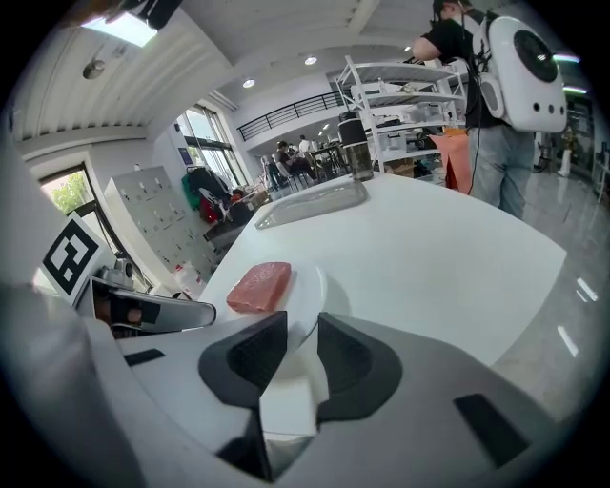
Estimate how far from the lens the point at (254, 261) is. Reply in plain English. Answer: The camera is separated from the point at (254, 261) by 28.6cm.
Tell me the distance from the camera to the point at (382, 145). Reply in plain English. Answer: The point at (382, 145) sits 144.6cm from the camera.
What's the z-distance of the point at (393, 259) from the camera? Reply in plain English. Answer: The distance between the lens and the point at (393, 259) is 16.5cm.
